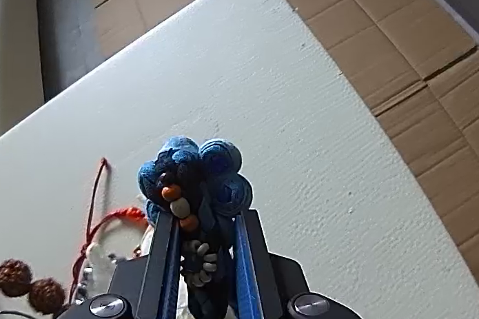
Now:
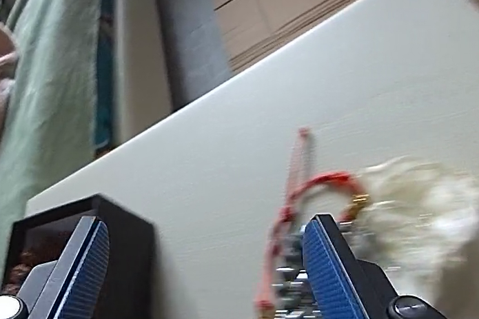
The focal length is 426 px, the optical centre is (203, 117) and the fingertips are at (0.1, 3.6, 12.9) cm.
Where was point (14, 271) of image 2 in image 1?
out of view
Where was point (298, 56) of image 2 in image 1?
[116, 71]
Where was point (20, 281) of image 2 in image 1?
out of view
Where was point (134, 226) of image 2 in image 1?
out of view
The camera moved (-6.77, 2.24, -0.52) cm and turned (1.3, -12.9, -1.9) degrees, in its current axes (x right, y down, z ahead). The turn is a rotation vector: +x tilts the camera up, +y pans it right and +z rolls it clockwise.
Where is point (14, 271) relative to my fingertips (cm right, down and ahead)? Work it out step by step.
In image 1: out of view, so can't triangulate
Estimated depth ≈ 28.7 cm
Right of the camera ≈ -14.4 cm
Down from the camera ≈ 11.7 cm
Offset = (right, down, depth) - fingertips = (-14.4, 11.7, 28.7) - (0.1, 3.6, 12.9) = (-14.5, 8.1, 15.8) cm
If I closed now, would that point be between the fingertips? no
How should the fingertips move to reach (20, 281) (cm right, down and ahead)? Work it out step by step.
In image 1: out of view, so can't triangulate
Estimated depth ≈ 27.7 cm
Right of the camera ≈ -13.5 cm
Down from the camera ≈ 12.1 cm
Offset = (right, down, depth) - fingertips = (-13.5, 12.1, 27.7) - (0.1, 3.6, 12.9) = (-13.6, 8.5, 14.8) cm
If I closed now, would that point be between the fingertips? no
